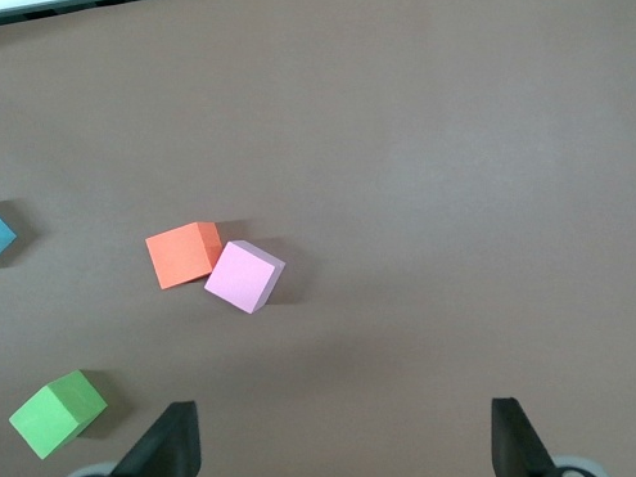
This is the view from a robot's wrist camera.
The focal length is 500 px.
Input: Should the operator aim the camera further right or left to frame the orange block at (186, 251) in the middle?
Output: left
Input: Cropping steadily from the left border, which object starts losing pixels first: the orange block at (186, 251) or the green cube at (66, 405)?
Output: the green cube
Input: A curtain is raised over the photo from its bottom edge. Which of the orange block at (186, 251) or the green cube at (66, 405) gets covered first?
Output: the green cube
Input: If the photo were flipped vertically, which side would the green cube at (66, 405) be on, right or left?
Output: left
